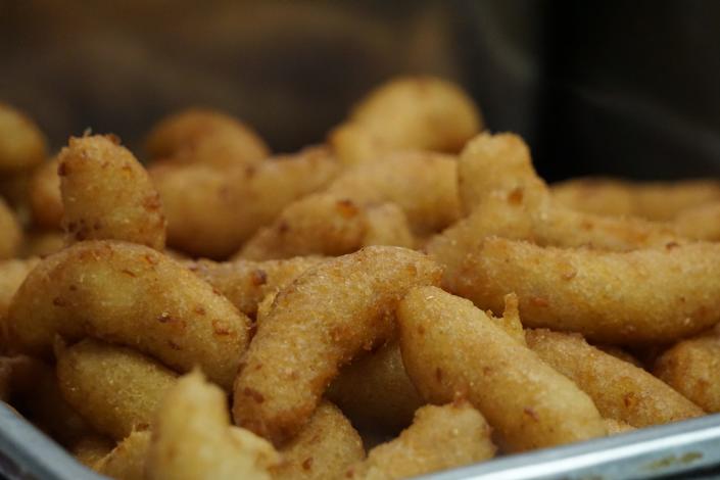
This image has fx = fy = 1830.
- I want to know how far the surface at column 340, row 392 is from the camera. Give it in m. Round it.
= 0.56
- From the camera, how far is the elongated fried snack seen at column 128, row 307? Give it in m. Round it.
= 0.56
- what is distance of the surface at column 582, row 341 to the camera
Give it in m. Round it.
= 0.58
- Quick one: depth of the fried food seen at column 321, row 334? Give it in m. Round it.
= 0.54
